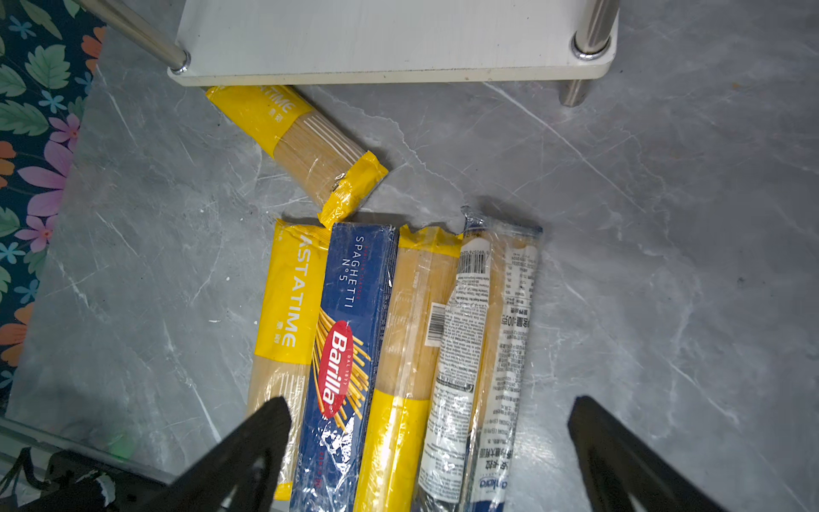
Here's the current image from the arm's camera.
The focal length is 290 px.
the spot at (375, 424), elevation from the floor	36 mm.
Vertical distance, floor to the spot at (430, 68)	66 mm.
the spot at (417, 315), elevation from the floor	31 mm.
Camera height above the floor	303 mm.
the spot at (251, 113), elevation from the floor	34 mm.
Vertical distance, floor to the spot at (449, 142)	0 mm.
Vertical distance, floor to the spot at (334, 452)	40 mm.
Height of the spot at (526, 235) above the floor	25 mm.
